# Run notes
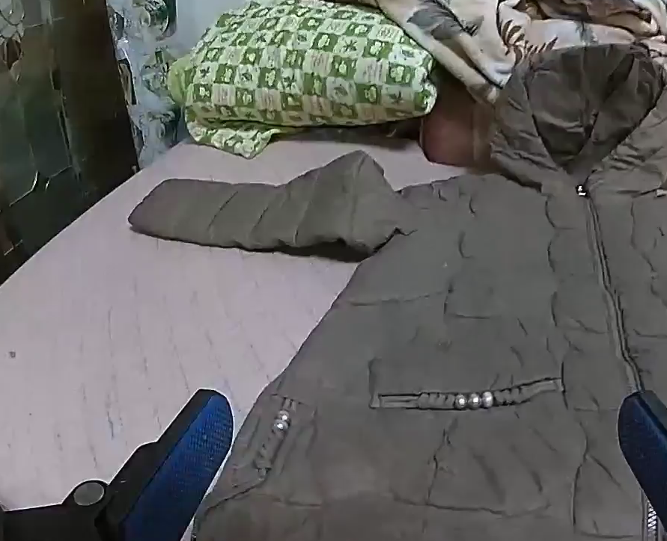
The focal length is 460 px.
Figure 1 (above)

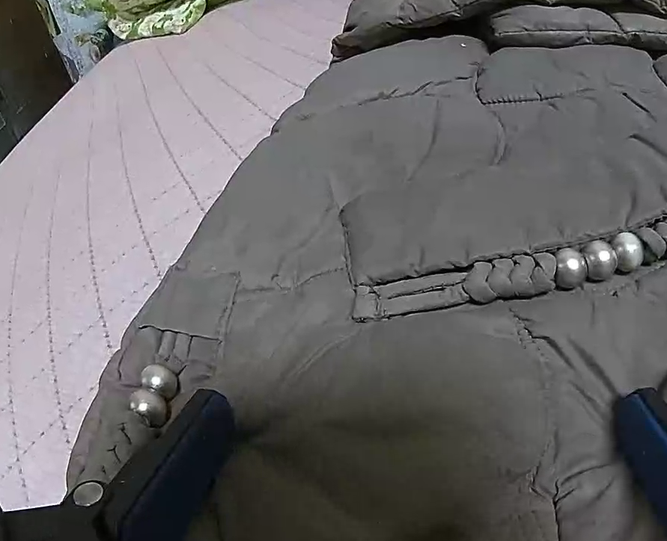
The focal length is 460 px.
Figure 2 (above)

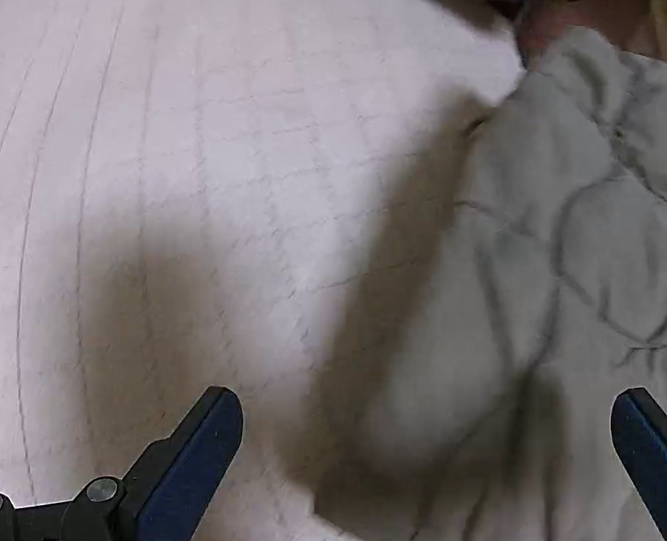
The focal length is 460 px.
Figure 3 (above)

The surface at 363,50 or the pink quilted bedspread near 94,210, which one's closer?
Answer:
It's the pink quilted bedspread near 94,210.
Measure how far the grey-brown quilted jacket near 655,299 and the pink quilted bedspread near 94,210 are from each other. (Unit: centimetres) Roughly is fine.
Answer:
That's roughly 26 cm.
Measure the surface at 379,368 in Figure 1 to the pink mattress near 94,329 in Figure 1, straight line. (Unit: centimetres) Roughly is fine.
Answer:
Approximately 32 cm.
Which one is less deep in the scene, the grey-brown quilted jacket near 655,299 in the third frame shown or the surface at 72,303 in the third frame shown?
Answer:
the grey-brown quilted jacket near 655,299 in the third frame shown
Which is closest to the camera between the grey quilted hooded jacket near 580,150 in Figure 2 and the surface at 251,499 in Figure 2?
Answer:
The surface at 251,499 in Figure 2 is nearer the lens.
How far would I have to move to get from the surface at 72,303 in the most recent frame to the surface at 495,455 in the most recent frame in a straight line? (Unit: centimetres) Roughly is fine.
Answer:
Best guess: 19 cm.
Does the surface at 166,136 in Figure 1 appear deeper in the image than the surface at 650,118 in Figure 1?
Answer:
Yes
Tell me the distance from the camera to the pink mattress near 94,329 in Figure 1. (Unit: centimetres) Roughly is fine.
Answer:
The depth is 46 cm.
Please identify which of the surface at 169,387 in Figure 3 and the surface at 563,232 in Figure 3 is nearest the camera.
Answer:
Pretty sure it's the surface at 563,232 in Figure 3.
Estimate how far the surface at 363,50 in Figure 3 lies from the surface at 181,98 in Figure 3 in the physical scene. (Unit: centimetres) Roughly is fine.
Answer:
Roughly 14 cm.
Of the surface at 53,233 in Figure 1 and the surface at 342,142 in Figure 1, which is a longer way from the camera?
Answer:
My answer is the surface at 53,233 in Figure 1.
